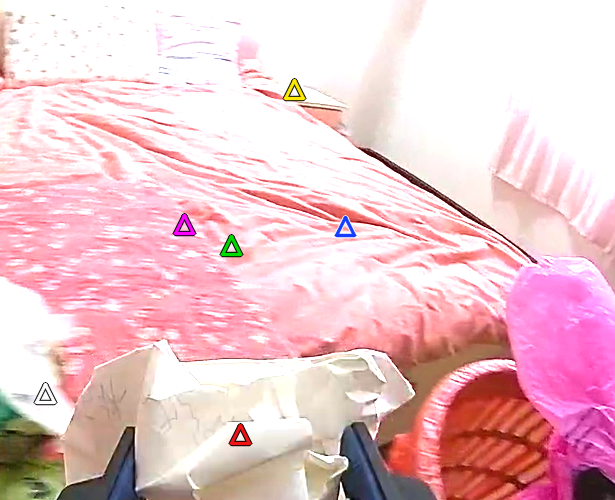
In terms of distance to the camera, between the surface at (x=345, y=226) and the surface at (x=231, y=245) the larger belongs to the surface at (x=345, y=226).
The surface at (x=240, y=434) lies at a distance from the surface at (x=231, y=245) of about 851 mm.
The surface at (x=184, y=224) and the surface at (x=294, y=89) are 2348 mm apart.
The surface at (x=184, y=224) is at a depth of 453 mm.
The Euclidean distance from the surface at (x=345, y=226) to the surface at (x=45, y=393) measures 991 mm.
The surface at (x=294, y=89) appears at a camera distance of 2639 mm.
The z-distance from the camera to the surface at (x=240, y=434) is 96 mm.
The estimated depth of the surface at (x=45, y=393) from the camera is 206 mm.
